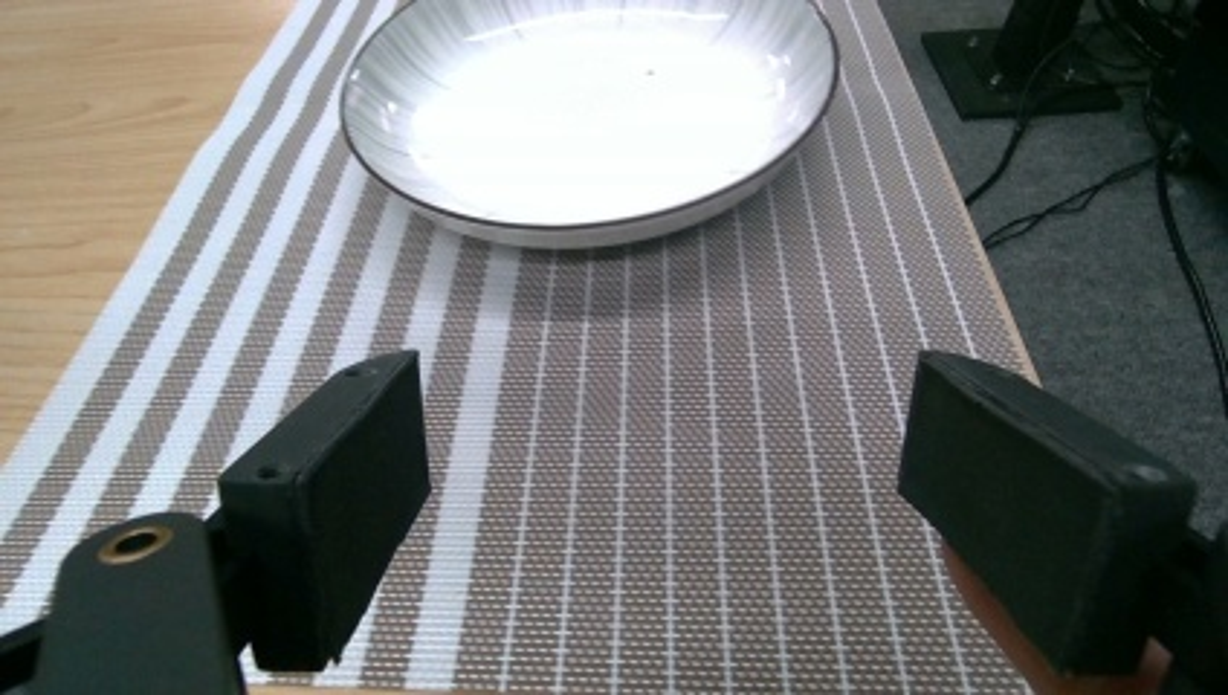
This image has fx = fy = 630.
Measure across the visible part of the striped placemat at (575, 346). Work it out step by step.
True size ≈ 30.1 cm
Edges: (85, 346), (1018, 346)
Size in pixels = 1018 - 85 = 933 px
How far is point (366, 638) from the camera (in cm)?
15.3
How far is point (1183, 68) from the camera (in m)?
1.09
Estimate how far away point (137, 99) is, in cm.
30.5
